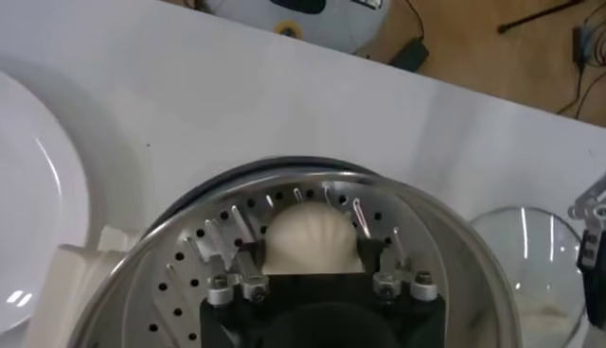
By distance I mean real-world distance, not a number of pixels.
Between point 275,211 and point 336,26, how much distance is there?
753 mm

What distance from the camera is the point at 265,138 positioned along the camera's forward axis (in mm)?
387

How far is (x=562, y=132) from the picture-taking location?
1.485 feet

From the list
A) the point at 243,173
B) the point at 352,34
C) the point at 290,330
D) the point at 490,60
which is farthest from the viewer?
the point at 490,60

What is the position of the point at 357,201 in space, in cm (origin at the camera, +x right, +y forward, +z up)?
(4.4, 26.1, -1.9)

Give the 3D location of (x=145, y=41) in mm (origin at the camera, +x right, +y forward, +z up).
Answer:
(-180, 348, 156)

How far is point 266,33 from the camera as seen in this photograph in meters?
0.368

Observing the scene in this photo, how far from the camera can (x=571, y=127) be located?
1.493 ft

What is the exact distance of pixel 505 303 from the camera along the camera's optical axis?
0.225 meters

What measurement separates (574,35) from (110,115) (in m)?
1.526

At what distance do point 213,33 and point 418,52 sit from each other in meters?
0.840

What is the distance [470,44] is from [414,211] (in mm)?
1067

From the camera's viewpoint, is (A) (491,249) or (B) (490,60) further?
(B) (490,60)

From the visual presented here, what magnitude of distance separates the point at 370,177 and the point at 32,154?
367 mm

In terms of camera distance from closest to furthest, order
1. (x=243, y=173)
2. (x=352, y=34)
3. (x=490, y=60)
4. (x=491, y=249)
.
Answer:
1. (x=243, y=173)
2. (x=491, y=249)
3. (x=352, y=34)
4. (x=490, y=60)

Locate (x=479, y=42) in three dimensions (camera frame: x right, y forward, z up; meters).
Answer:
(0.613, 1.085, 0.483)

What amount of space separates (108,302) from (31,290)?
0.258 m

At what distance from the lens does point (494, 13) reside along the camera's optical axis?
42.75 inches

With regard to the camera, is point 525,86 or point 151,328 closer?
point 151,328

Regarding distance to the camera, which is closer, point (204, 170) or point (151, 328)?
point (151, 328)

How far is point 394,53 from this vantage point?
3.354 ft

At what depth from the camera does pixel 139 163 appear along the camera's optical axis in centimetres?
36.7

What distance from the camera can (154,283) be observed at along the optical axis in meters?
0.243
